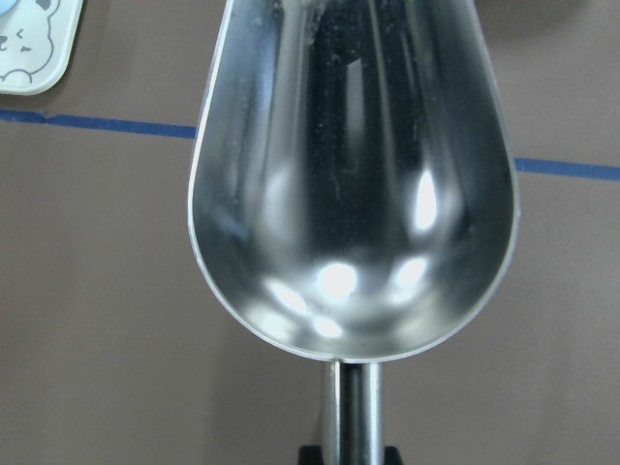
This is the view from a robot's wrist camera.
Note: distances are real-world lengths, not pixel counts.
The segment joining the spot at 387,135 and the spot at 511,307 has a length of 0.204 meters.
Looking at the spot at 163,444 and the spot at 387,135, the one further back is the spot at 163,444.
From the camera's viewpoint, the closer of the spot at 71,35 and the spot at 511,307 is the spot at 511,307.
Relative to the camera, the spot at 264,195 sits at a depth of 0.153 meters.
